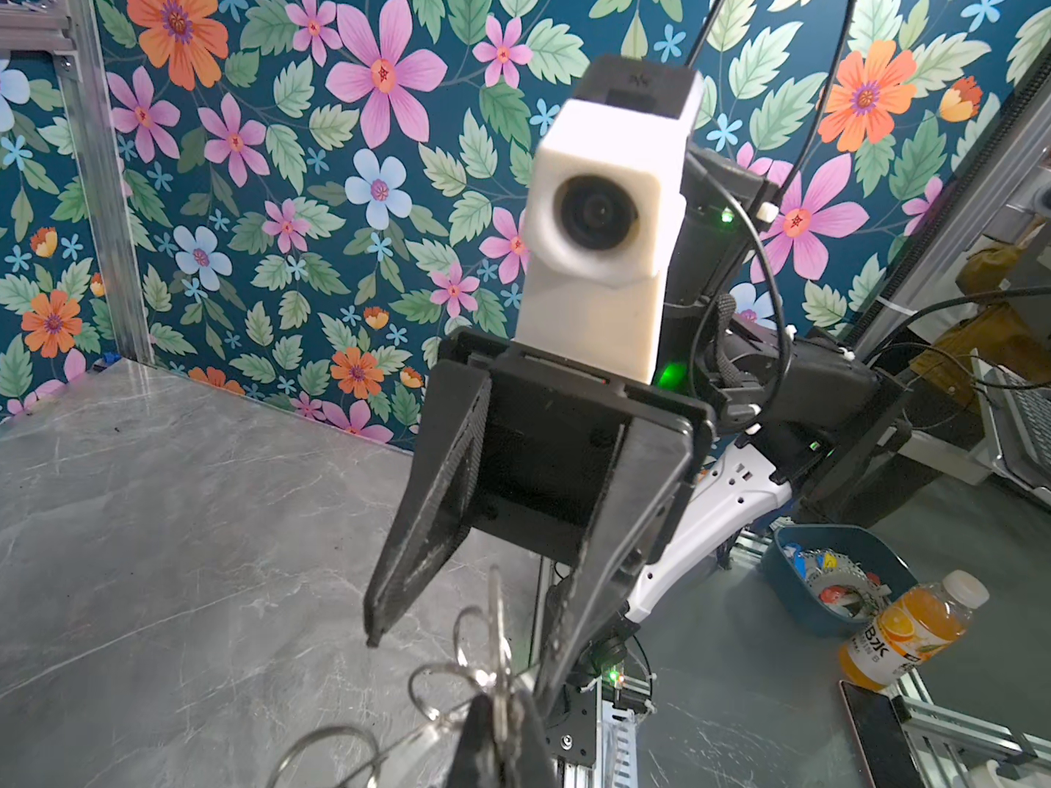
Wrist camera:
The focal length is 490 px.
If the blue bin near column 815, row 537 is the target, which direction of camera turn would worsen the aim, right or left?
Left
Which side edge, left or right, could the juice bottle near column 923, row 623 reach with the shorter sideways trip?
Right
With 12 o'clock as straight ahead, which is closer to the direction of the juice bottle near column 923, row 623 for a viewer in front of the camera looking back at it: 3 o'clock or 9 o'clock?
9 o'clock
